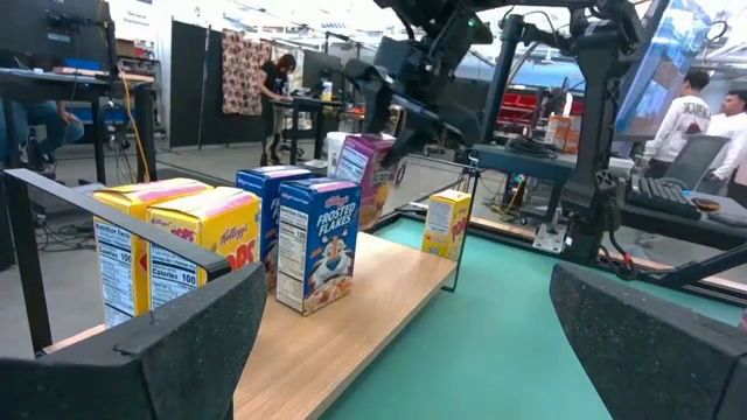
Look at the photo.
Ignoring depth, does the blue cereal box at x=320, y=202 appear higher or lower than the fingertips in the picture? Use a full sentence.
The blue cereal box at x=320, y=202 is higher in the picture.
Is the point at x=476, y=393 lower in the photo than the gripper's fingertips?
Yep.
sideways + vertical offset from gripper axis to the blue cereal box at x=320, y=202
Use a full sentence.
The alignment correction needed for the blue cereal box at x=320, y=202 in the gripper frame is 61 mm left and 49 mm down.
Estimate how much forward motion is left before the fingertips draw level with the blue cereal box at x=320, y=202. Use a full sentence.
Along the gripper's pointing direction, the blue cereal box at x=320, y=202 lies ahead of the fingertips by 220 mm.
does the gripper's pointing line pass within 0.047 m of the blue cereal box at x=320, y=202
Nope.
